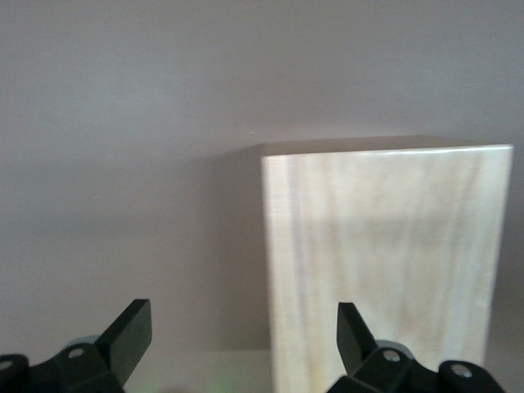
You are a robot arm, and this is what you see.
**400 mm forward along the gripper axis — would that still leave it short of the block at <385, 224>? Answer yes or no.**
no

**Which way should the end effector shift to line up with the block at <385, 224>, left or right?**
right

